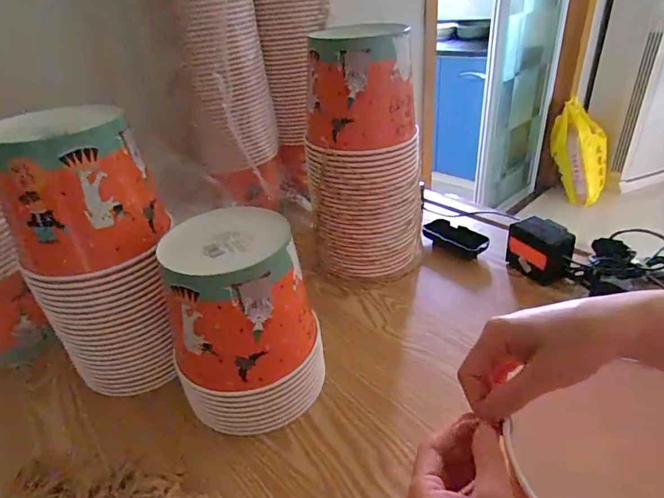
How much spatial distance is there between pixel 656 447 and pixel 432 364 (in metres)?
0.214

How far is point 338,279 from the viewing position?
0.660 metres

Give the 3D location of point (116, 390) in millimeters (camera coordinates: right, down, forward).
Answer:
(-255, 168, 498)

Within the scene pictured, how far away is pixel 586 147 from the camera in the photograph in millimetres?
2182

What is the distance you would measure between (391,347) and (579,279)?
0.921 feet

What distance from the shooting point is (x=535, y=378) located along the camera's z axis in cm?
29.1

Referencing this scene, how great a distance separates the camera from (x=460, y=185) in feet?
8.713

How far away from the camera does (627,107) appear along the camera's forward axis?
90.87 inches

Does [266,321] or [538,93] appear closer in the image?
[266,321]

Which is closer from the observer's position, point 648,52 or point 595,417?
point 595,417

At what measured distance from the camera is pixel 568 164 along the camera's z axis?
7.357 ft

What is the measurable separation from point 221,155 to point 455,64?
1911 millimetres

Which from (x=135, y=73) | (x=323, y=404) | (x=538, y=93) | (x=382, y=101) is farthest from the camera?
(x=538, y=93)

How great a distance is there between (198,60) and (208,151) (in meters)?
0.137

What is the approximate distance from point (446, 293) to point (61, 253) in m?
0.481

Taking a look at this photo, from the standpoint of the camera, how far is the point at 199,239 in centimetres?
43.0

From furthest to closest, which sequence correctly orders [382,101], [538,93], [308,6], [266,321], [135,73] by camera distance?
1. [538,93]
2. [308,6]
3. [135,73]
4. [382,101]
5. [266,321]

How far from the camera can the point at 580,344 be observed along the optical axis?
0.288 m

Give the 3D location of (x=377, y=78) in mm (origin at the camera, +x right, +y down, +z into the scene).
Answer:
(54, -203, 513)

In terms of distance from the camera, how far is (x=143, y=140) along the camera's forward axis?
67.8cm

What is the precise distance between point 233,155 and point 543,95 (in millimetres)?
1874

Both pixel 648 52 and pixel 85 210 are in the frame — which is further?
pixel 648 52

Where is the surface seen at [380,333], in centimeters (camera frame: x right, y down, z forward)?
(6.3, 11.0, 55.8)
